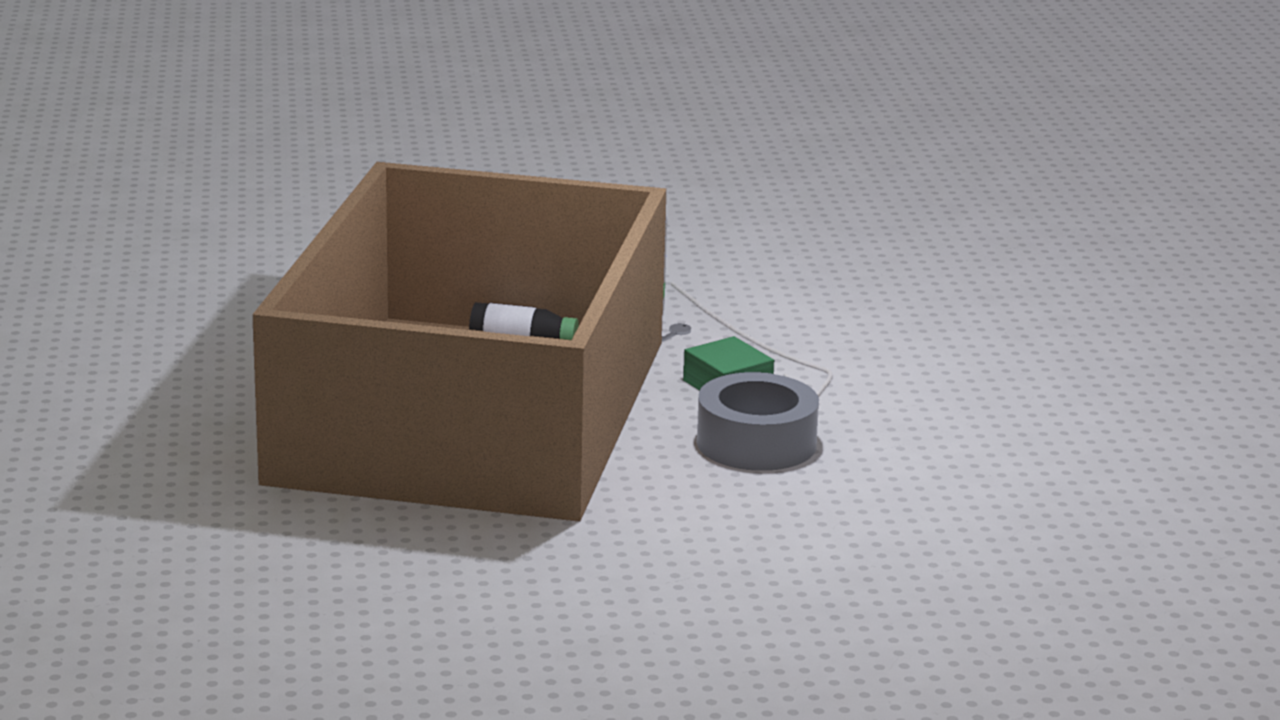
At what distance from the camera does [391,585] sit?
233.2 centimetres

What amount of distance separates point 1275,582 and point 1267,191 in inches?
38.45

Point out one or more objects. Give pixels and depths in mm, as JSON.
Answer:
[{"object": "bottle", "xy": [521, 321], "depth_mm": 2750}]

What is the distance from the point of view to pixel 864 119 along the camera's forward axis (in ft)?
11.308

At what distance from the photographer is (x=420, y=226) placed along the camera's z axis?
2.787m

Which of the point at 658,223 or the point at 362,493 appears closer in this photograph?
the point at 362,493

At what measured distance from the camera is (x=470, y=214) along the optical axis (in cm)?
277.1

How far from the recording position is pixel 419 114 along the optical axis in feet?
11.224

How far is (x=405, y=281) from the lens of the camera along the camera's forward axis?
2815mm

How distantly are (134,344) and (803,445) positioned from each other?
70.4 centimetres

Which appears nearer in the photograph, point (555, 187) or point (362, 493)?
point (362, 493)

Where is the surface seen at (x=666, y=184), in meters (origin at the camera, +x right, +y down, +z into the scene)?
(0.031, -0.206, 3.220)

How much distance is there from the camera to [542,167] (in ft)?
10.699

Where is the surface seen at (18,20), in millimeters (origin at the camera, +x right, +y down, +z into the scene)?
(-846, -462, 3726)

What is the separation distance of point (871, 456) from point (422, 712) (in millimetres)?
609

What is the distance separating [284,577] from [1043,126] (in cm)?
144.8

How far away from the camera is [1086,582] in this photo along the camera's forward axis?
2368mm

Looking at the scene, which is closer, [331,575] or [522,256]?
[331,575]
